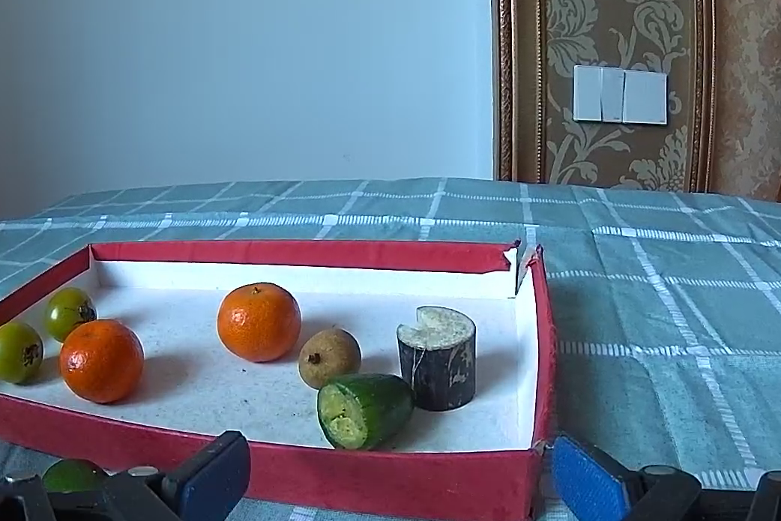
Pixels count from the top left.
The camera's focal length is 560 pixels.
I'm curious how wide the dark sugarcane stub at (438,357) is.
0.034 metres.
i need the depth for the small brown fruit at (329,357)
0.252 metres.
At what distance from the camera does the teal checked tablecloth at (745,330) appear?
0.300 metres.
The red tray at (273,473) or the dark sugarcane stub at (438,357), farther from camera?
The dark sugarcane stub.
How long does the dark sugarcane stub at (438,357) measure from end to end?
0.048 metres.
